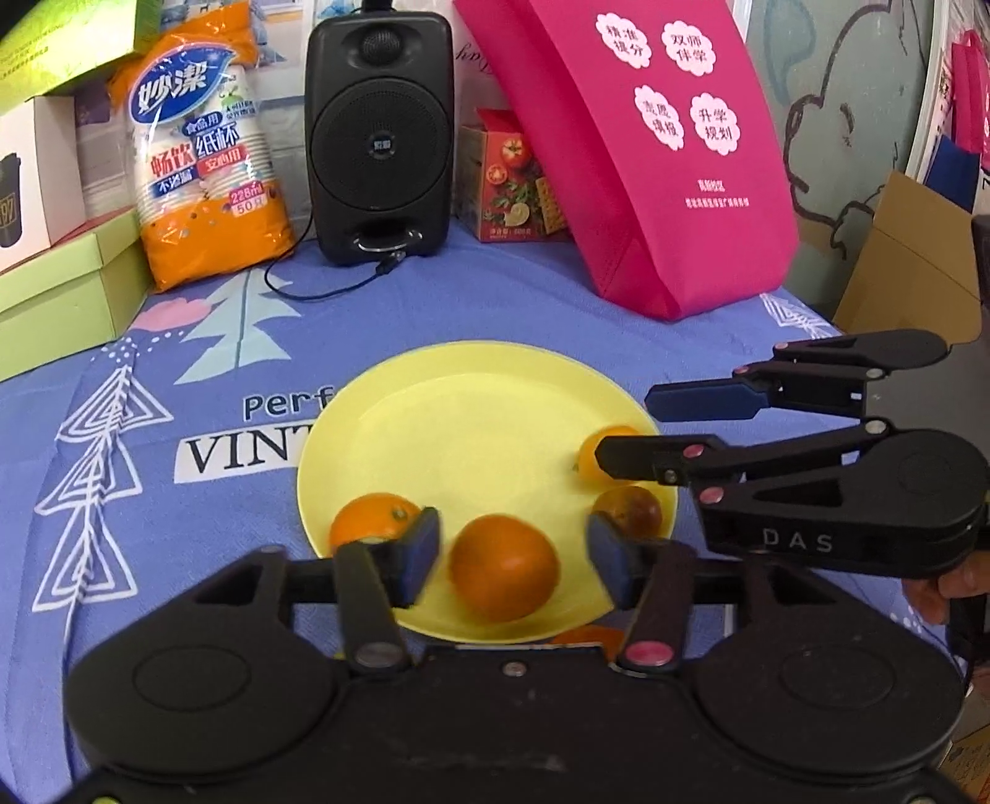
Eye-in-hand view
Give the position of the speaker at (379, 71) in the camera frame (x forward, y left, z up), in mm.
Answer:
(285, 105, 269)
